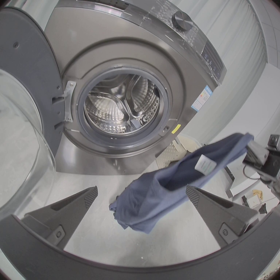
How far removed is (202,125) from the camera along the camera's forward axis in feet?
4.845

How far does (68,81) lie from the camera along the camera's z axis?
0.609 feet

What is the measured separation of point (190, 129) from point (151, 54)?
1.511m

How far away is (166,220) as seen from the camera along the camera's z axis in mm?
537

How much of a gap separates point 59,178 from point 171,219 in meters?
0.802

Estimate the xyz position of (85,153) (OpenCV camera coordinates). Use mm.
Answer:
(-238, 61, 381)

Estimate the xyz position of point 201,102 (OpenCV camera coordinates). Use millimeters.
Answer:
(265, -162, 345)

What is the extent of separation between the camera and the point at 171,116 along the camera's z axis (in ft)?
1.228

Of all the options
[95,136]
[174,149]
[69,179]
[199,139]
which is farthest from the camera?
[199,139]

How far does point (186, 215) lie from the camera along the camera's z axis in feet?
2.041

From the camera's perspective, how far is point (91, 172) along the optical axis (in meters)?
0.501

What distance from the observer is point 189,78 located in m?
0.256

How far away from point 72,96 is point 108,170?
437 millimetres

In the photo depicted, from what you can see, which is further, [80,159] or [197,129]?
[197,129]

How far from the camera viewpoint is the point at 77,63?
16.5cm

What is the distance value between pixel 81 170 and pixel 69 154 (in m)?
0.150

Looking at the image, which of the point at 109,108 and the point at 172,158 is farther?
the point at 172,158

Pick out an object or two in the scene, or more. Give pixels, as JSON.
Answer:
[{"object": "shirt", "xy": [169, 178]}, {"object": "round door", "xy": [1, 138]}]
